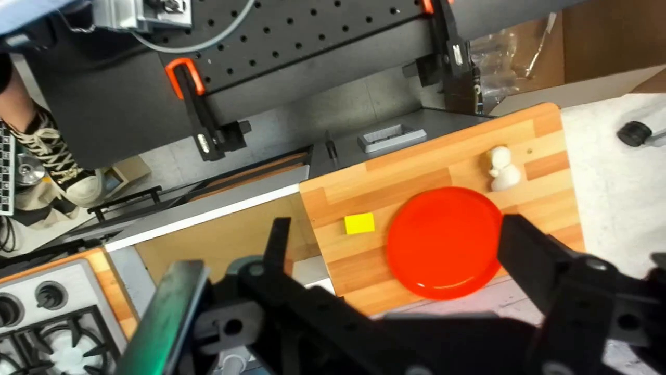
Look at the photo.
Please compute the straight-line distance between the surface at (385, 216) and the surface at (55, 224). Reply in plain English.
Looks like 120.8 centimetres.
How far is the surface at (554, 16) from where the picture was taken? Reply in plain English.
About 108.1 centimetres from the camera.
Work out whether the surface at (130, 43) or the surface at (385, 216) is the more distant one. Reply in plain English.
The surface at (385, 216) sits farther back.
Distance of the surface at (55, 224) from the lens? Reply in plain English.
I'd estimate 126.4 centimetres.
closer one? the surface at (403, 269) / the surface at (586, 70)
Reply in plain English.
Pretty sure it's the surface at (403, 269).
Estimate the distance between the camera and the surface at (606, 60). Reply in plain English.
The camera is 92.9 centimetres from the surface at (606, 60).
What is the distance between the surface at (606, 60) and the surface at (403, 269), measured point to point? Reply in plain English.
Best guess: 77.9 centimetres.
